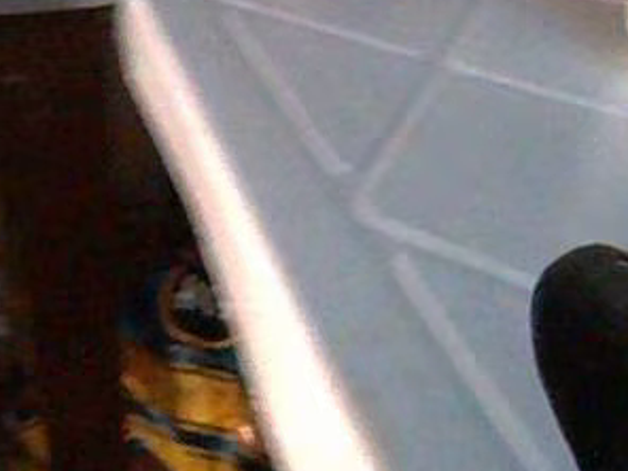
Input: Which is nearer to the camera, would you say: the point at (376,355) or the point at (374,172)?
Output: the point at (376,355)
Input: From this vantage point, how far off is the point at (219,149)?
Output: 0.258 metres
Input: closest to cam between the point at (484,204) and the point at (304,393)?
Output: the point at (304,393)
